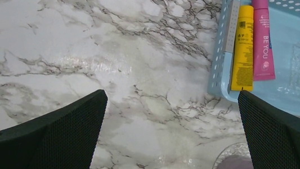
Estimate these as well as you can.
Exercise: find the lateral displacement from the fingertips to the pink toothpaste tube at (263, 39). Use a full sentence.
Measured sideways from the fingers, the position of the pink toothpaste tube at (263, 39) is 6 inches right.
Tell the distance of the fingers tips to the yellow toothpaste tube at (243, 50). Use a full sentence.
From the fingertips, the distance to the yellow toothpaste tube at (243, 50) comes to 10 inches.
